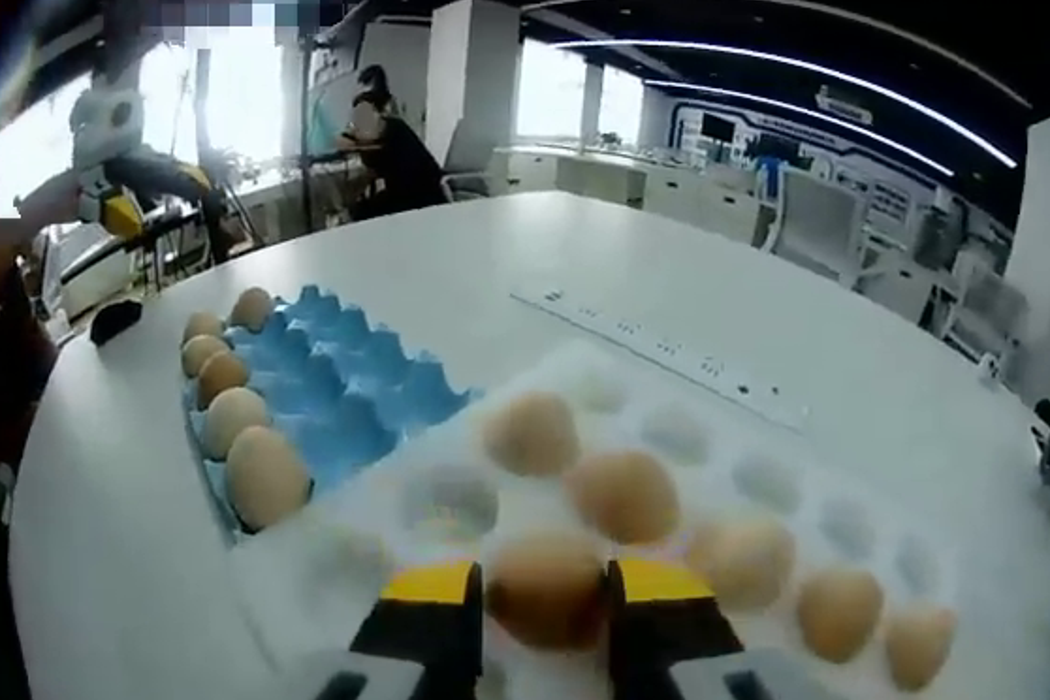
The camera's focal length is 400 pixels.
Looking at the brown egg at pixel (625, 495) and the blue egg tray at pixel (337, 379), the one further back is the blue egg tray.
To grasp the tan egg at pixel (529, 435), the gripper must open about 4.0 centimeters.
